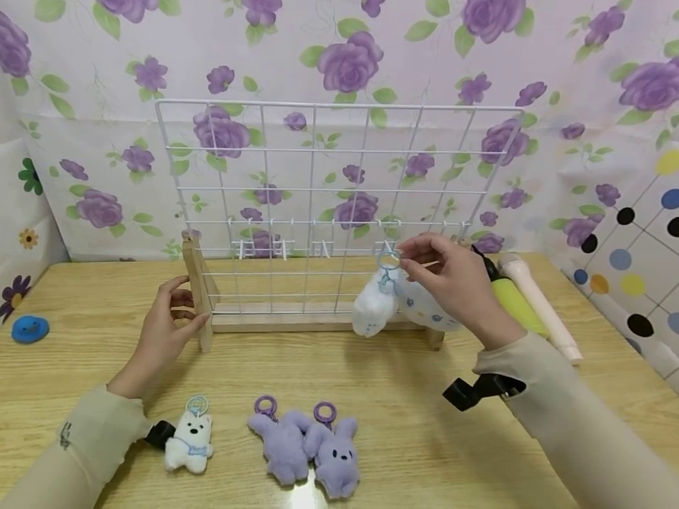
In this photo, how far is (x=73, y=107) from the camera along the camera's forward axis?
439 millimetres

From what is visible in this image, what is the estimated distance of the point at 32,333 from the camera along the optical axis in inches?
18.53

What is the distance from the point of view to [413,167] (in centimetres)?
60.9

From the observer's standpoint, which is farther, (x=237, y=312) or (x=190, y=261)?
(x=237, y=312)

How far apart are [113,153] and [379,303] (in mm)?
462

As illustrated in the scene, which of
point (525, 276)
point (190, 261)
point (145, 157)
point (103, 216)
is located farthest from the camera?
point (525, 276)

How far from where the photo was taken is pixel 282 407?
454 mm

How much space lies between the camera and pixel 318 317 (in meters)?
0.549

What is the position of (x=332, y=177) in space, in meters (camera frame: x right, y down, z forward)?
(-0.013, -0.148, 0.602)

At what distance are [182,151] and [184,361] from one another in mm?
355

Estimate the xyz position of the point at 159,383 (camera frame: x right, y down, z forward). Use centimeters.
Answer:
(-25.1, 20.1, 45.9)

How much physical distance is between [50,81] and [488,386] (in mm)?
654

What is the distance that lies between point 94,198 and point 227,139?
0.833 feet

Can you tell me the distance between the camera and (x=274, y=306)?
54.2cm

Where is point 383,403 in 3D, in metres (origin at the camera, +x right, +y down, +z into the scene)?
(0.058, 0.224, 0.481)

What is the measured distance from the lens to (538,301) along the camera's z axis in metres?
0.624

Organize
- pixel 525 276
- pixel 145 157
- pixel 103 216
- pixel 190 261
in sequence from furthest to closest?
pixel 525 276
pixel 103 216
pixel 145 157
pixel 190 261

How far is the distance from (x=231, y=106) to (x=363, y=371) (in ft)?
1.551

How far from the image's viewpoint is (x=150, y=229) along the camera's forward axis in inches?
23.61

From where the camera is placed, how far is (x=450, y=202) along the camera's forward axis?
2.208 ft

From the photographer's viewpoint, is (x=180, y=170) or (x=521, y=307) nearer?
(x=180, y=170)

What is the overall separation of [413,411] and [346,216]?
1.219 feet
